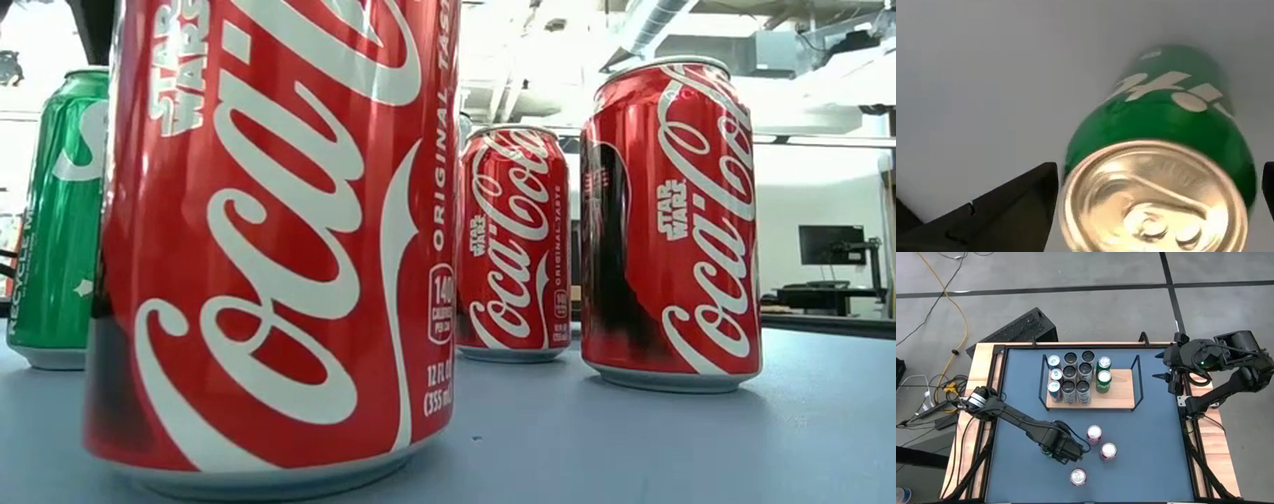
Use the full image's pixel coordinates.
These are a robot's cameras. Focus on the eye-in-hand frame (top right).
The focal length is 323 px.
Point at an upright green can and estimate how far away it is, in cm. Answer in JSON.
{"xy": [1158, 167], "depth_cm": 9.2}
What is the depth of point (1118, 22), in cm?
19.2
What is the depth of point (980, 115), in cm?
23.4
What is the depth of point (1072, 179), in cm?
9.7
